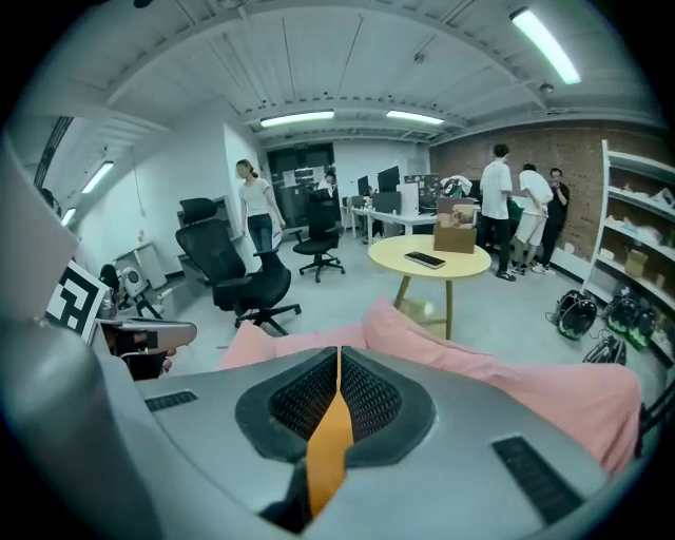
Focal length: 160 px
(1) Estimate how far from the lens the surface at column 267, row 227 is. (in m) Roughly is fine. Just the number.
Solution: 1.9
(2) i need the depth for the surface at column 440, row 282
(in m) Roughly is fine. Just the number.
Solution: 1.7
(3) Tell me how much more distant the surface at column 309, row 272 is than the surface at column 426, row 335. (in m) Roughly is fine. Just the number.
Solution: 1.9
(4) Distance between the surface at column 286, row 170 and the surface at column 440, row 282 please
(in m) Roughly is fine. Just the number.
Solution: 4.6
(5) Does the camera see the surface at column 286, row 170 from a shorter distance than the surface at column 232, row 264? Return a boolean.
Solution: False
